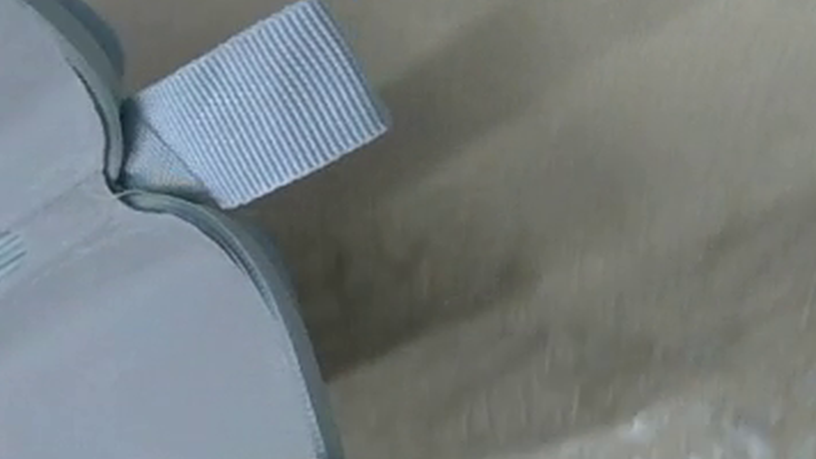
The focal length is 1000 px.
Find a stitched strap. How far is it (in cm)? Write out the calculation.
Position in the image: (264, 109)
Endpoints: (206, 56), (277, 187)
Apparent size = √((277 − 206)² + (187 − 56)²) = 149 px
Physical size ≈ 2.2 cm
Distance from the camera = focal length × physical size / apparent size = 1000 × 2.2 / 149 = 14.8 cm
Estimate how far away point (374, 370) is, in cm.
23.0
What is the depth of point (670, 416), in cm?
19.5
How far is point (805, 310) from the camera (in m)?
0.180
